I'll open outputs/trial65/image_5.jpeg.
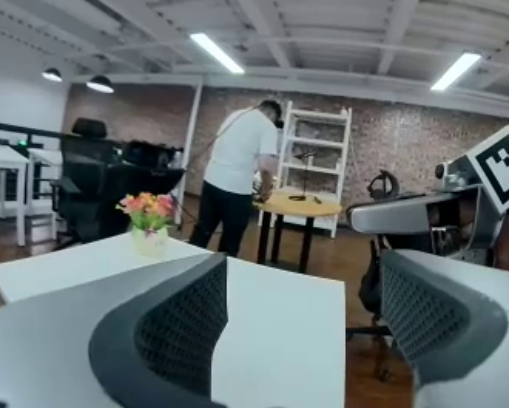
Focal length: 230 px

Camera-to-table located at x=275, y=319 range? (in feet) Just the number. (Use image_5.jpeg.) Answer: 1.9
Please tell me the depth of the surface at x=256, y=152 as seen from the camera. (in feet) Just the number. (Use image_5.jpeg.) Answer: 5.1
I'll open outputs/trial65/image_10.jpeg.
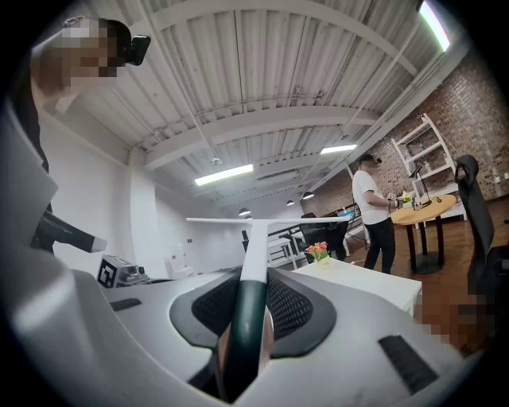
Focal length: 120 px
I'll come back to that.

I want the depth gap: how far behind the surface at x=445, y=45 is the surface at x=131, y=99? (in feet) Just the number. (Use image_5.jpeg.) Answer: 10.6
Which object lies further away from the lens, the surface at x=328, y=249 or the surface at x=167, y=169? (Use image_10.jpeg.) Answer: surface at x=167, y=169
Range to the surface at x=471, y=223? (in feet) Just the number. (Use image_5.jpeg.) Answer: 0.5
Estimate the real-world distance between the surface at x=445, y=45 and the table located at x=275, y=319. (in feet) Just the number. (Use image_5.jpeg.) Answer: 12.6
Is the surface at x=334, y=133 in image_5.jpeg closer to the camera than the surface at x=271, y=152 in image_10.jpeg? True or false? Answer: false
